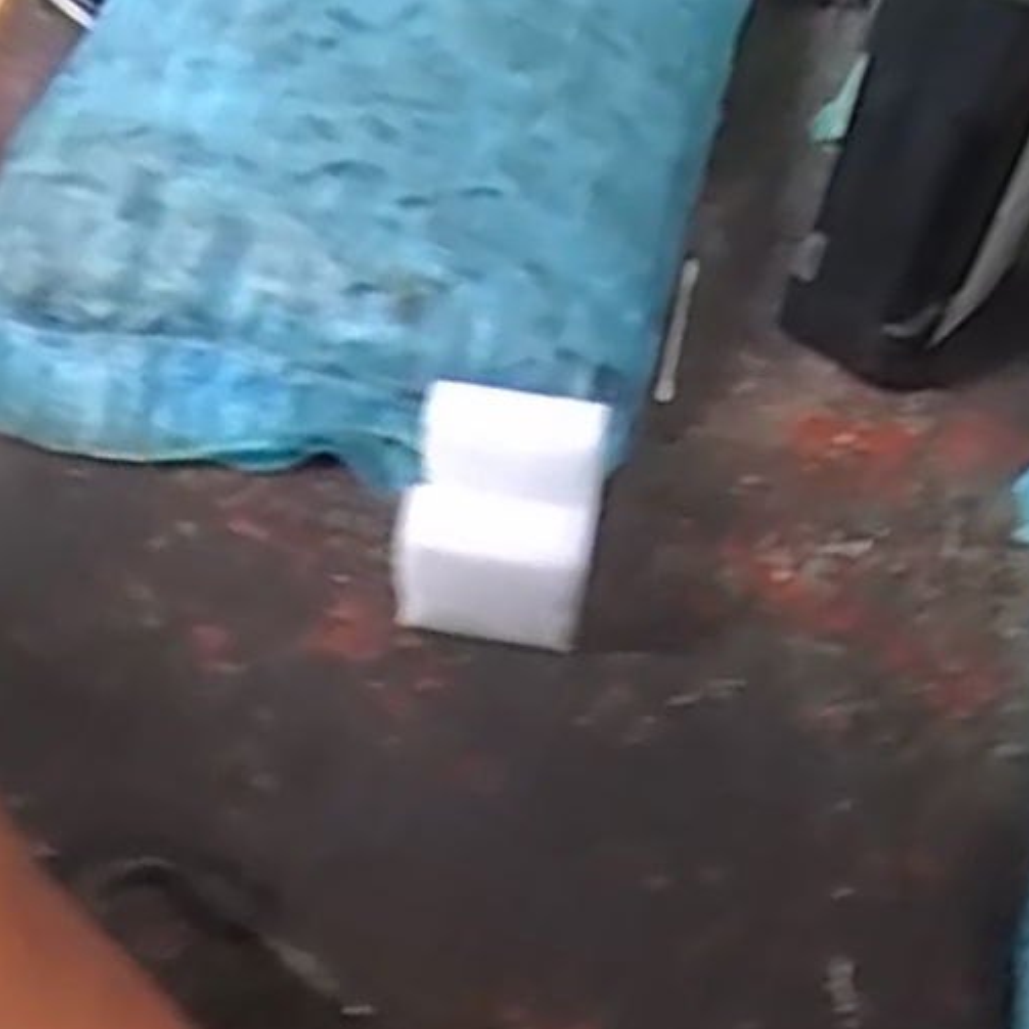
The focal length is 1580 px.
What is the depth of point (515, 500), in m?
0.534
